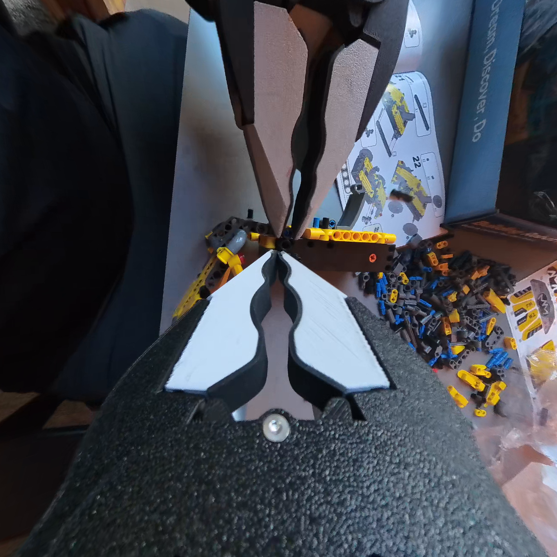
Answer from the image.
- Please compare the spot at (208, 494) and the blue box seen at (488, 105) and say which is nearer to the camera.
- the spot at (208, 494)
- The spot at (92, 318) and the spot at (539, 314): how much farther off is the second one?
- 5.4 cm
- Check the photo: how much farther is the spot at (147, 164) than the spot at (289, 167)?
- 15.3 cm
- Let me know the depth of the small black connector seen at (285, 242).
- 16.0 cm
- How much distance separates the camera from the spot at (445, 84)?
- 26.9 cm
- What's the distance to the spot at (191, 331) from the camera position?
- 8.1 cm
